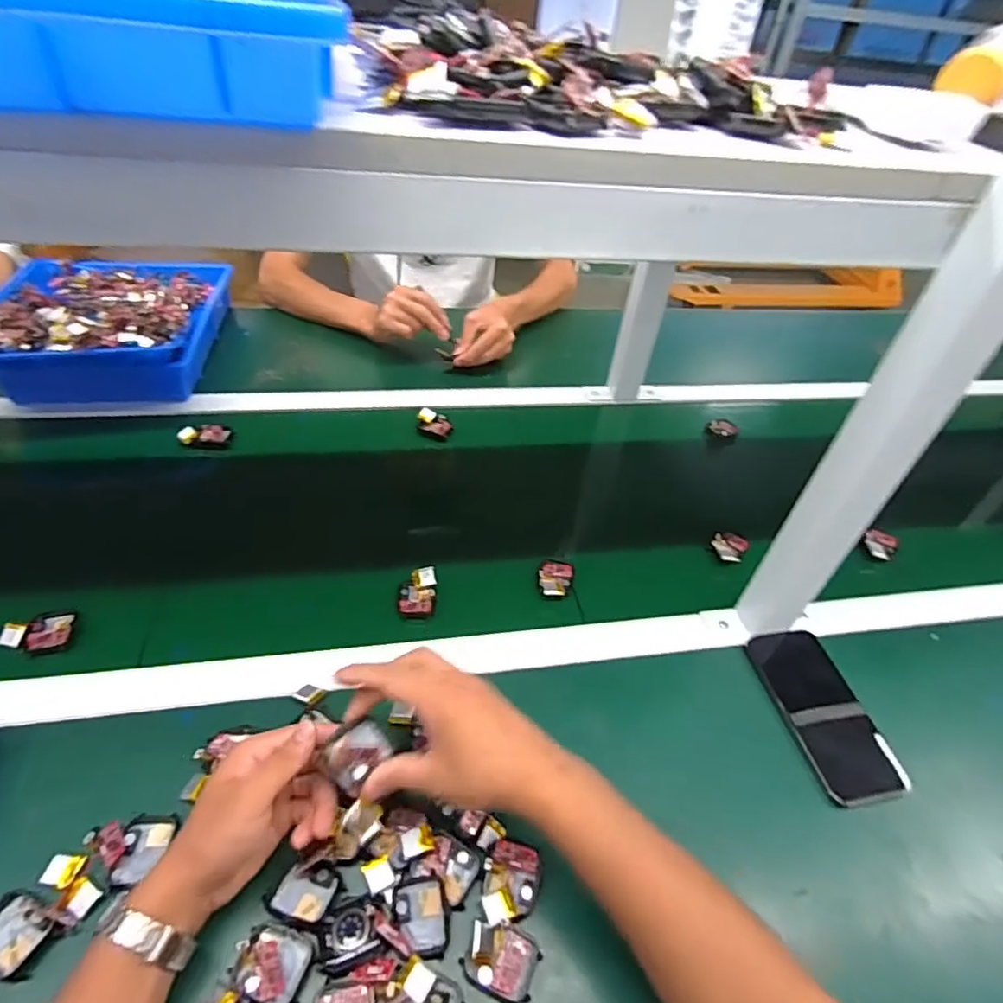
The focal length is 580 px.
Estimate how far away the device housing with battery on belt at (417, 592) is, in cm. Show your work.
Edges: (417, 568), (417, 619)
Actual span across the view ~ 5.2 cm
Apparent span = 619 - 568 = 51 px
Depth = focal length * actual span / apparent span = 580 * 5.2 / 51 = 59.1 cm
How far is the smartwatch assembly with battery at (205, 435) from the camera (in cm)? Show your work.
Edges: (176, 436), (234, 436)
Actual span across the view ~ 7.5 cm
Apparent span = 234 - 176 = 58 px
Depth = focal length * actual span / apparent span = 580 * 7.5 / 58 = 75.0 cm
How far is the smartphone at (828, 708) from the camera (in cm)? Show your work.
Edges: (775, 634), (877, 801)
Actual span across the view ~ 18.1 cm
Apparent span = sqrt((877 - 775)**2 + (801 - 634)**2) = 196 px
Depth = focal length * actual span / apparent span = 580 * 18.1 / 196 = 53.6 cm
